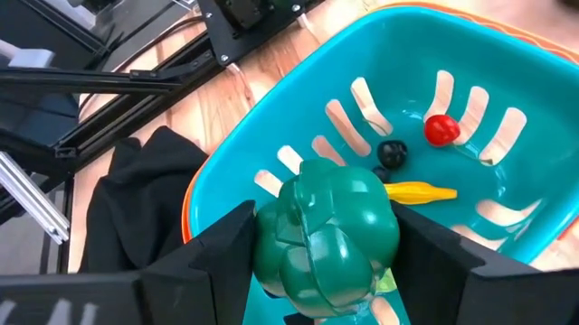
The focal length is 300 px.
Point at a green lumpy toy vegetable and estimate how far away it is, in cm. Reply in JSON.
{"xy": [328, 233], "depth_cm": 8.1}
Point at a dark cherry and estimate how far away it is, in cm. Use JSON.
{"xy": [393, 152], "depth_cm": 23.7}
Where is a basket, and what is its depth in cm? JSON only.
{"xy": [411, 44], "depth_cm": 20.9}
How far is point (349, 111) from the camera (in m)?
0.25
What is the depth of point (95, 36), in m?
2.56
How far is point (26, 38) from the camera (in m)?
2.15
